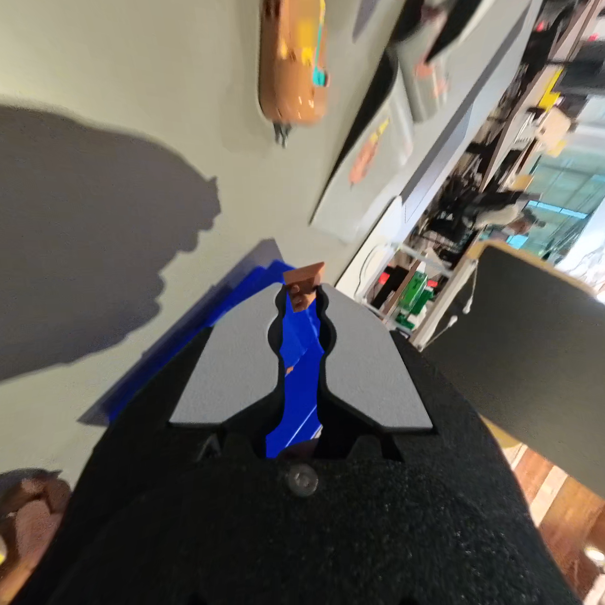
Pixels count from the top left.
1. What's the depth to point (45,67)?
10.4 centimetres
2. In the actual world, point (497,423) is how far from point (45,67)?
63.3 centimetres
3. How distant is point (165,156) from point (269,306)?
12.1 centimetres
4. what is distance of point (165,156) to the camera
15.2 centimetres
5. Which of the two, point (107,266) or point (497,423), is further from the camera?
Point (497,423)
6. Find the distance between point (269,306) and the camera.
10.8 centimetres
